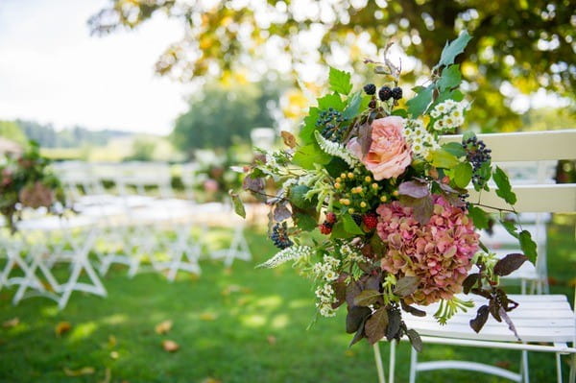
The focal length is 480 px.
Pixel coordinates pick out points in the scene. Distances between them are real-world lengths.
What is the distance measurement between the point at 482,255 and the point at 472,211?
116 mm

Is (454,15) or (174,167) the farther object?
(174,167)

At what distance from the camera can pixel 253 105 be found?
25.1 meters

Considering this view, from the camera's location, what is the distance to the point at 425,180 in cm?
115

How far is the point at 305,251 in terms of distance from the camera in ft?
4.18

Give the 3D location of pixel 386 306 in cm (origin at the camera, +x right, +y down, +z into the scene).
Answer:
(24, 28, 116)

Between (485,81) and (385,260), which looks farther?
(485,81)

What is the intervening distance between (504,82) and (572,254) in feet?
7.27

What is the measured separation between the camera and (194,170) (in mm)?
5961

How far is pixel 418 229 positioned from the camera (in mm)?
1131

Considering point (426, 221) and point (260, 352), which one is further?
point (260, 352)

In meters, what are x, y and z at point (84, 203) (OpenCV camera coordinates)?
(-1.81, 0.11, 4.29)

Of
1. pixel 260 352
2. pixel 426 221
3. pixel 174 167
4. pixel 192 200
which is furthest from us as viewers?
pixel 174 167

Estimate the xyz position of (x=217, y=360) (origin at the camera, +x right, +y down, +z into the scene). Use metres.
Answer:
(-0.42, 1.01, 2.87)

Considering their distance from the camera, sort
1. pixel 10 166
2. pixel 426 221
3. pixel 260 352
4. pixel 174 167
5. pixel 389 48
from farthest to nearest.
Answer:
pixel 174 167, pixel 10 166, pixel 260 352, pixel 389 48, pixel 426 221

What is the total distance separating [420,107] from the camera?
120 cm

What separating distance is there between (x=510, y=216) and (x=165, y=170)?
10.3 feet

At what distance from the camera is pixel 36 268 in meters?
5.46

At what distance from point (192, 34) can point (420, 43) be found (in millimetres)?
2277

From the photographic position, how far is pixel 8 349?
10.0 ft

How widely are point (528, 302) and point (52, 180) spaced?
351 centimetres

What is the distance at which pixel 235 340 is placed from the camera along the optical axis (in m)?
3.17

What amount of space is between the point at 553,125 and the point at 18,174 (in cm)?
809
